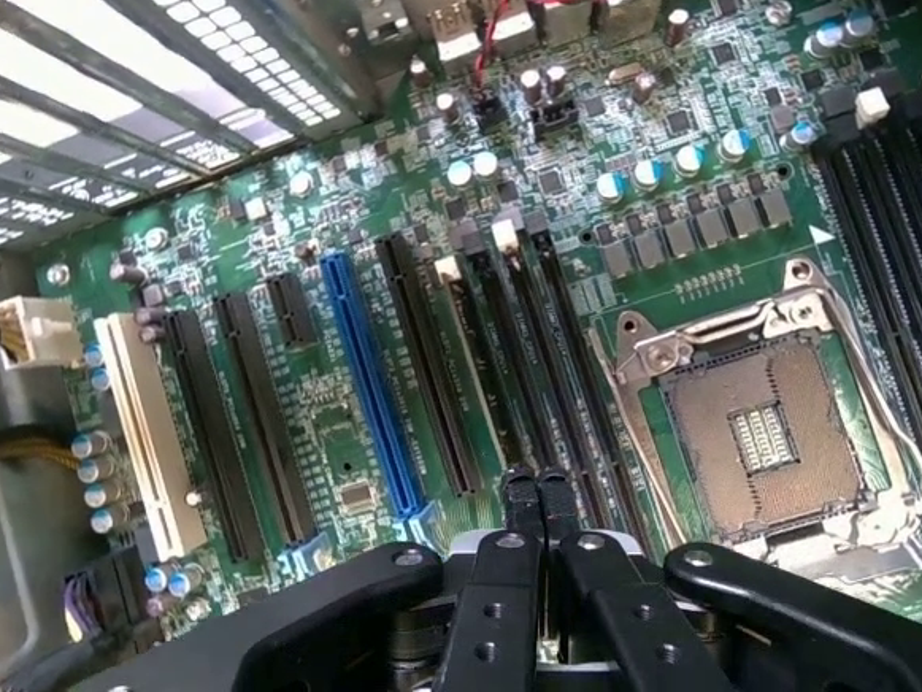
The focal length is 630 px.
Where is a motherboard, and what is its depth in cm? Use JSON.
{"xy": [592, 267], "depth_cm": 20.7}
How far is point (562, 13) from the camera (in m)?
0.190
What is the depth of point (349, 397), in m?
0.217
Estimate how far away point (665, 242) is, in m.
0.203
